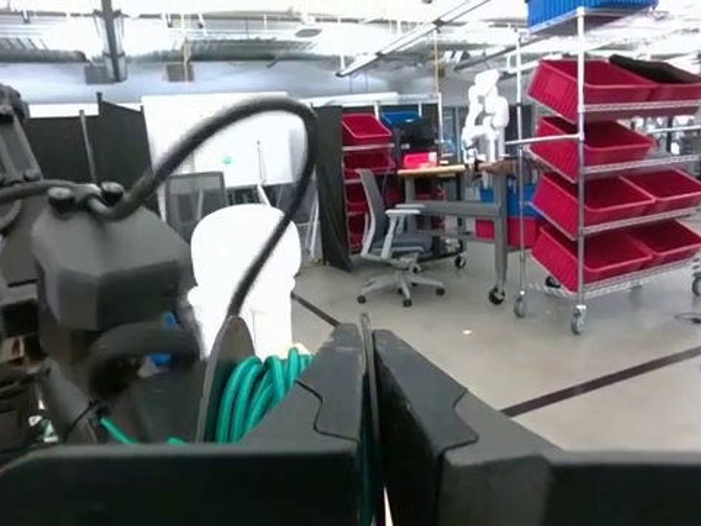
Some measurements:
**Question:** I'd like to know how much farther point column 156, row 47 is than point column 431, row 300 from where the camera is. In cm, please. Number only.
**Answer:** 125

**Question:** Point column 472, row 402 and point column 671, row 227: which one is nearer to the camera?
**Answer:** point column 472, row 402

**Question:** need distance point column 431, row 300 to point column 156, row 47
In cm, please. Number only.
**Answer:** 389

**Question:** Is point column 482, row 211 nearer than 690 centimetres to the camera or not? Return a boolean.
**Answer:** true

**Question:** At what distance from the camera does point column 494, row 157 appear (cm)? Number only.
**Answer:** 330

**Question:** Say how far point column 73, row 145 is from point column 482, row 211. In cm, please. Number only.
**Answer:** 326

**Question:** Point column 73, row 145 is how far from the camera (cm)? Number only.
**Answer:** 369

